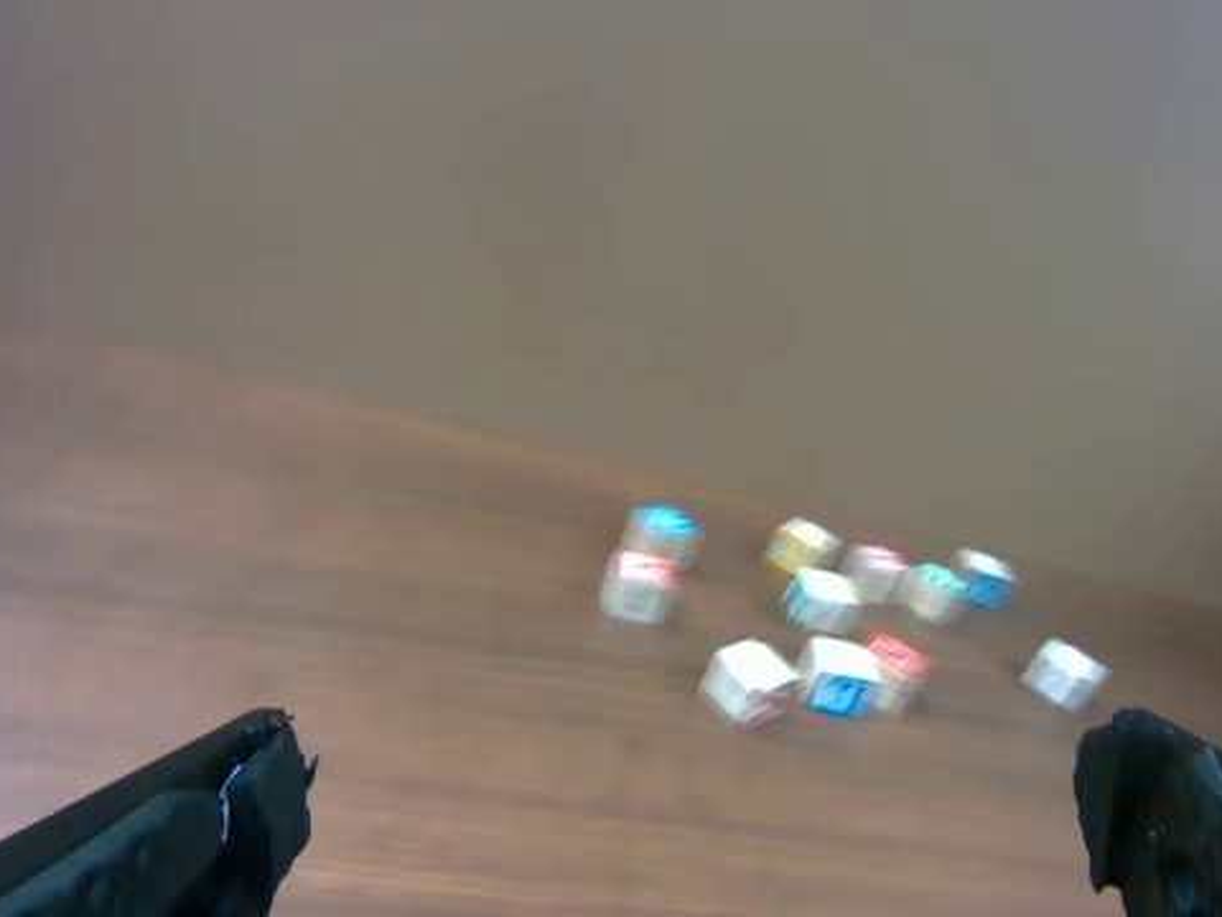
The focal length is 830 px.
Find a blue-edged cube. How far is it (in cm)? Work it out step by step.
Position in the image: (821, 597)
Edges: (784, 594), (857, 606)
Size in the image = √((857 − 784)² + (606 − 594)²) = 74 px
Actual size ≈ 4.9 cm
Distance from the camera = focal length × actual size / size in the image = 830 × 4.9 / 74 = 55.0 cm
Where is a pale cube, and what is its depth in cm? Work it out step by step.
Position in the image: (1065, 676)
Edges: (1034, 657), (1092, 694)
Size in the image = √((1092 − 1034)² + (694 − 657)²) = 69 px
Actual size ≈ 4.6 cm
Distance from the camera = focal length × actual size / size in the image = 830 × 4.6 / 69 = 55.3 cm
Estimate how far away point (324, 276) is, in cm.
55.7
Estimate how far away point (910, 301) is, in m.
0.62
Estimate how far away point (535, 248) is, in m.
0.56
